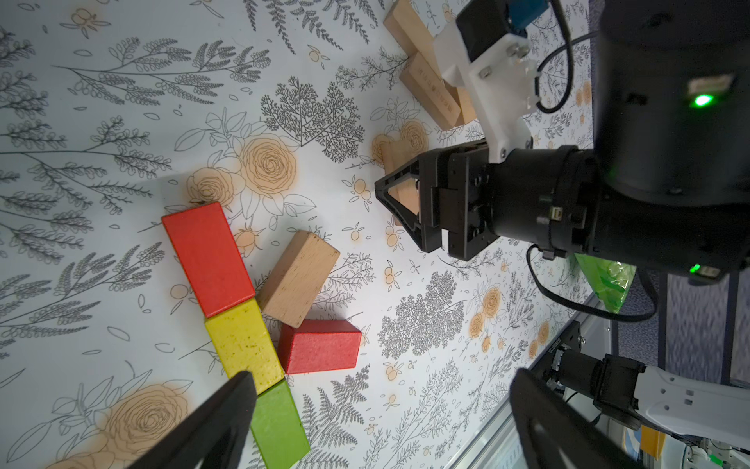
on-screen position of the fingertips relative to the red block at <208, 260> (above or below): below
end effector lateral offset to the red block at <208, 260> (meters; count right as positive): -0.100
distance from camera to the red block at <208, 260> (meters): 0.153
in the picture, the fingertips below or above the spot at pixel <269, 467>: above
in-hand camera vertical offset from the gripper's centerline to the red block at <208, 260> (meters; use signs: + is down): -0.005
